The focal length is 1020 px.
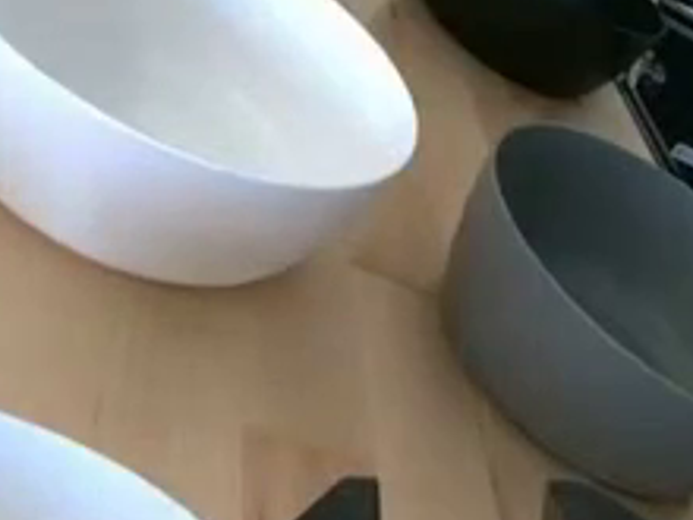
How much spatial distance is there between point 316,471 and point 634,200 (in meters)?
0.23

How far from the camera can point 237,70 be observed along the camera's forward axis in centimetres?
37.6

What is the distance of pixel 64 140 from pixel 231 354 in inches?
2.75

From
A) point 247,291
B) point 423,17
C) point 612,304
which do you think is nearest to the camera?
point 247,291

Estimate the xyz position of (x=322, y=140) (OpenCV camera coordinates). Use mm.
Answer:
(-8, -41, 363)

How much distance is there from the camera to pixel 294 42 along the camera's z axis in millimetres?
381

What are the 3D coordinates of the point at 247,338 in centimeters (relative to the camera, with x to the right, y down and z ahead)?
(-2.7, 2.2, 28.3)

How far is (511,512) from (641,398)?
0.06 m

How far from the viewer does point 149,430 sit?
24.5cm

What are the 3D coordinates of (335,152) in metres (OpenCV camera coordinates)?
(-0.004, -0.036, 0.357)

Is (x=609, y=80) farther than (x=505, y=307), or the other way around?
(x=609, y=80)

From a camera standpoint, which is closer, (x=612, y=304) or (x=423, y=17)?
(x=612, y=304)

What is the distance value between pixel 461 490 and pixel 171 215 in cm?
11.0

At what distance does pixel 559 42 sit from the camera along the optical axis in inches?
22.04

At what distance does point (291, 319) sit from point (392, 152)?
7.2 centimetres

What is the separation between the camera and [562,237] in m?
0.41

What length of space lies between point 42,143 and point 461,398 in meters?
0.14

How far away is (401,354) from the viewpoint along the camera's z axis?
312 mm

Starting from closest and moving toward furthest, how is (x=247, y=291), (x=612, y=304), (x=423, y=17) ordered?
(x=247, y=291), (x=612, y=304), (x=423, y=17)

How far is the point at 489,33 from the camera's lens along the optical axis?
1.859 feet

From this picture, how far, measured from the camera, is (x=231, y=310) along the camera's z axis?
0.29m

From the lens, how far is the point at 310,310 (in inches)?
12.03
